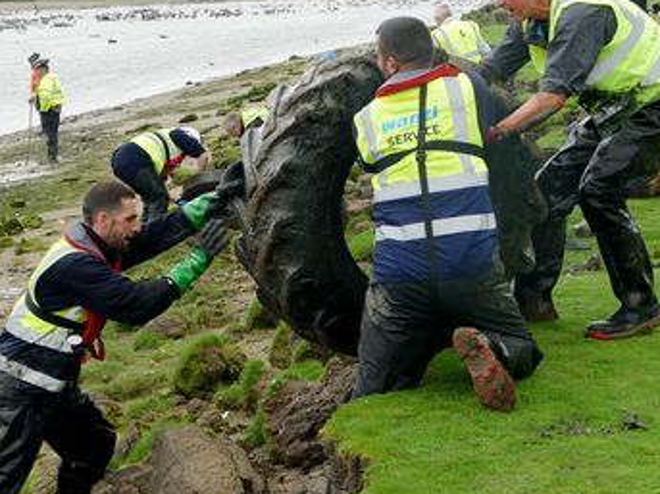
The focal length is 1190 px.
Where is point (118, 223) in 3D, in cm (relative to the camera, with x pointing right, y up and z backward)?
(-148, 16, -832)

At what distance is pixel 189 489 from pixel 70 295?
5.17 feet

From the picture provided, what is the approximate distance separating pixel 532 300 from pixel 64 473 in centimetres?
402

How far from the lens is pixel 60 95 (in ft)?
96.0

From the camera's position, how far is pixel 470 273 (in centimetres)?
781

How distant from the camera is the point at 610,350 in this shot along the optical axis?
921 cm

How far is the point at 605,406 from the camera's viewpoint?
8.04m

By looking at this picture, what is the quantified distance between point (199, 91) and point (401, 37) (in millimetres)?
35973

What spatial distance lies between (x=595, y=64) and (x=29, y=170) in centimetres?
2315

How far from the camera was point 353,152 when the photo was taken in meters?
8.94

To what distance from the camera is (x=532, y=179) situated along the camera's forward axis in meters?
9.09

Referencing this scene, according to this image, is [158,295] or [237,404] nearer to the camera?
[158,295]

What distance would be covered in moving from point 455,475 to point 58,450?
11.4ft

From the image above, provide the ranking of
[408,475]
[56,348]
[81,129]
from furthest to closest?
1. [81,129]
2. [56,348]
3. [408,475]

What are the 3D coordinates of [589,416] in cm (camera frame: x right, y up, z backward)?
(172, -112, -790)

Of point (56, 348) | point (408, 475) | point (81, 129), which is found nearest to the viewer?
point (408, 475)

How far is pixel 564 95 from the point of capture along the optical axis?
330 inches

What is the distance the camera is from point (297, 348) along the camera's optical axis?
11295mm

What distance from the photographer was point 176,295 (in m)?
8.27

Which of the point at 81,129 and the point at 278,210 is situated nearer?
the point at 278,210

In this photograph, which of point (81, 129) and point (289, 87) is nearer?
point (289, 87)

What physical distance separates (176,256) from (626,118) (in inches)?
425

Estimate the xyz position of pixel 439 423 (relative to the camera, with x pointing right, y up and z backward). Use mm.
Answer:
(712, -1145, -7755)
